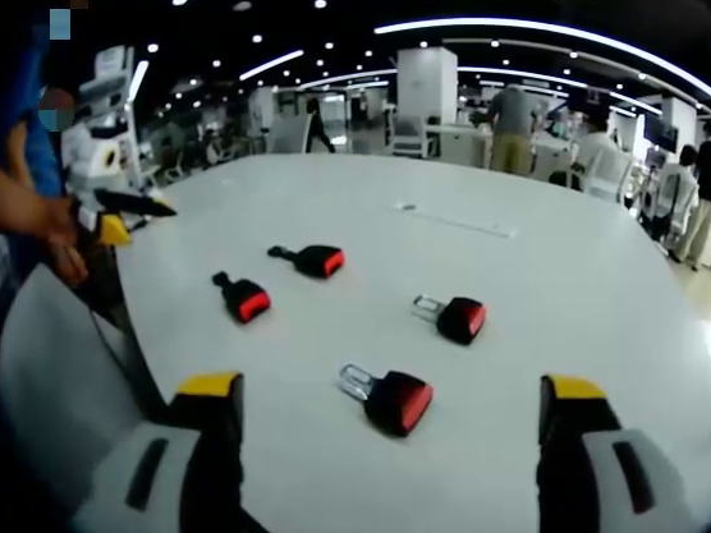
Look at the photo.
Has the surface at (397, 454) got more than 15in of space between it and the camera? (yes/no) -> no
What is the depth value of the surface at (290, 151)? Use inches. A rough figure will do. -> Approximately 65in.
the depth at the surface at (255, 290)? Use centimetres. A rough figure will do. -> Depth: 34cm.
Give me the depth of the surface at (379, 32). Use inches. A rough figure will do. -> Somewhere near 143in.
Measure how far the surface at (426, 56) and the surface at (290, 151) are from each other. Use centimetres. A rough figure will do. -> That's roughly 439cm.
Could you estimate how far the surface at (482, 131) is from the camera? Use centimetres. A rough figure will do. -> Its depth is about 283cm.
